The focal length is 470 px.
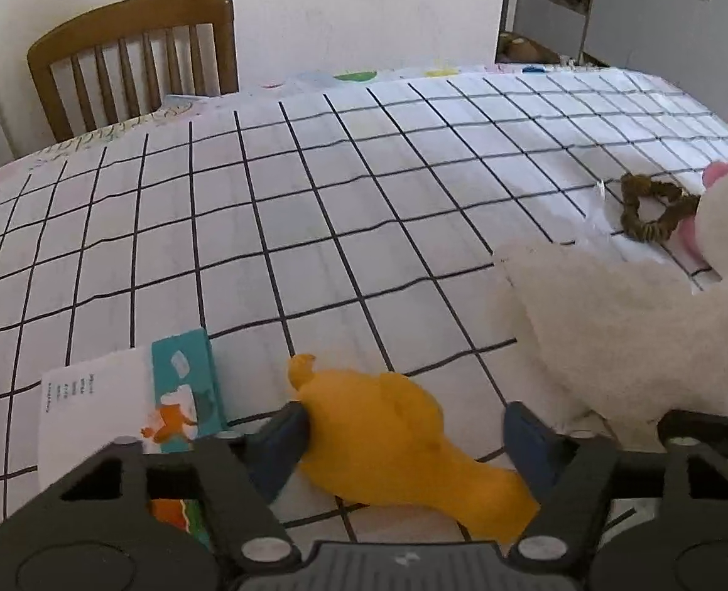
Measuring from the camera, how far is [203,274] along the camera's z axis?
240 mm

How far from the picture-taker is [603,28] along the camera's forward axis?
6.392ft

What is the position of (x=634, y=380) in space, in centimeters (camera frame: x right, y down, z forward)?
(10.6, 3.4, 16.2)

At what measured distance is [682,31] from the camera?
1507 millimetres

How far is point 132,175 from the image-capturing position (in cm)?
30.5

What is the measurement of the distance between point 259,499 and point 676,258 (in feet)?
0.90

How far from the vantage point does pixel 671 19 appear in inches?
60.33

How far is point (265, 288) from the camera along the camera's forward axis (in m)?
0.23

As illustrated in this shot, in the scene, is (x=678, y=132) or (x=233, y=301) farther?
(x=678, y=132)

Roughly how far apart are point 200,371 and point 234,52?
80.6 centimetres

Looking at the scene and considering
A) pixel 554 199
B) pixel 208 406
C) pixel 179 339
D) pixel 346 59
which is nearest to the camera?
pixel 208 406

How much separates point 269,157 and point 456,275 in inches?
6.29

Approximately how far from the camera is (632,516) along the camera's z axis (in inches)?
5.67

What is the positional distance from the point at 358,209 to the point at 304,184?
42 mm

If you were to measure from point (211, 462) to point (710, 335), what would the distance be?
177mm

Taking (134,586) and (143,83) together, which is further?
(143,83)

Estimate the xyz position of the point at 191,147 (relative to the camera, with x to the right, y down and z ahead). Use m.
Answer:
(-0.132, -0.110, 0.326)

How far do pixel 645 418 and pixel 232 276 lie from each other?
0.20m

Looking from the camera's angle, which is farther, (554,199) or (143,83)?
(143,83)

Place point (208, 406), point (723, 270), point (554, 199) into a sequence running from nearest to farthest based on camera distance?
point (208, 406), point (723, 270), point (554, 199)

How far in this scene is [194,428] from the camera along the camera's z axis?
0.521 feet

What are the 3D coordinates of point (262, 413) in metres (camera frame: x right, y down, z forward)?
(-0.042, 0.048, 0.186)

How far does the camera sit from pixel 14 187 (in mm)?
311
